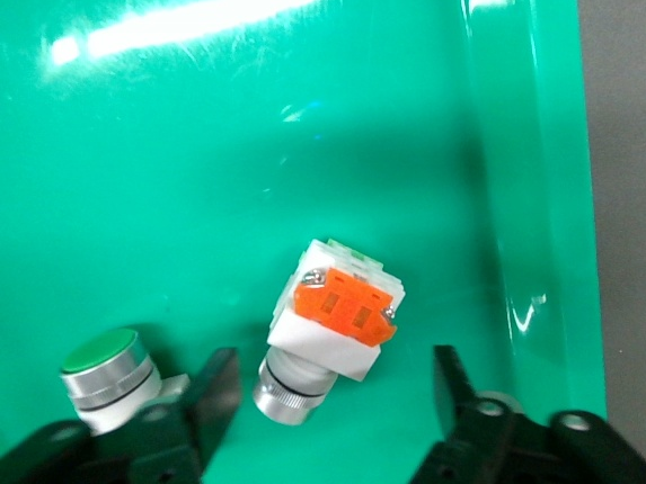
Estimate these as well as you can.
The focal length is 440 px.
The horizontal offset in the image from the tool tip to the green button is 3.3 inches left.
For the fingers to line up with the green tray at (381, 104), the hand should shift 0.6 inches right.
The picture puts the green button at a depth of 6.3 inches.
From the viewpoint of this photo, the green tray is 6.0 inches away.
